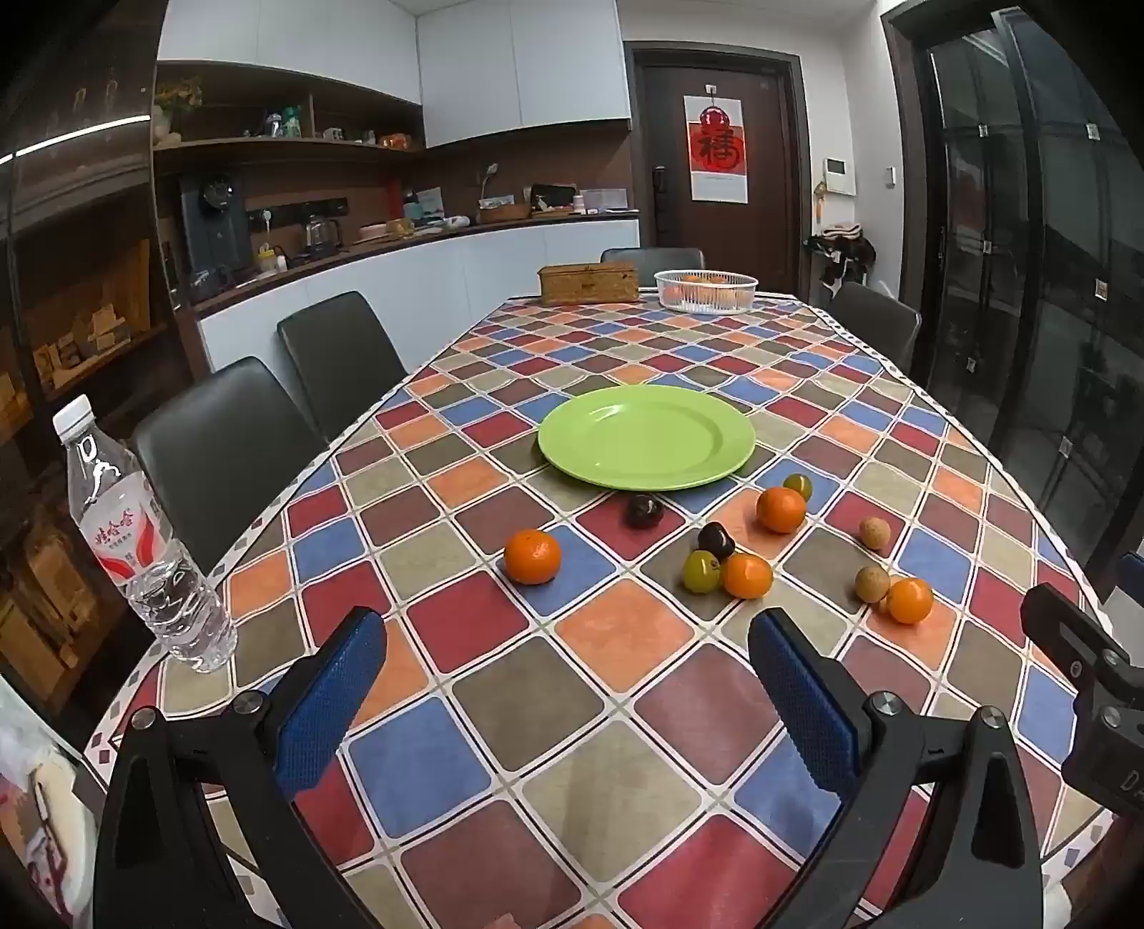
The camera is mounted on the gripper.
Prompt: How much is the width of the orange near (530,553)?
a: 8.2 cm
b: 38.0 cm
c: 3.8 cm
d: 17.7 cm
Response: c

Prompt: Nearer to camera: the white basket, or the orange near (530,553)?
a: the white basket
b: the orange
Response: b

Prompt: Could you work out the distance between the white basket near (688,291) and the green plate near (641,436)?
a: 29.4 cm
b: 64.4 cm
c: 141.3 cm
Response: b

